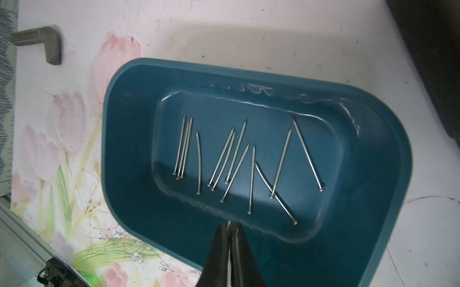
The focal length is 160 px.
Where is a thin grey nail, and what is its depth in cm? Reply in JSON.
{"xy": [272, 195], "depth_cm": 17.7}
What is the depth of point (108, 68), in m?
0.234
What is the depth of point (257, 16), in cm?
16.6
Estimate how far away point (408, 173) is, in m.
0.093
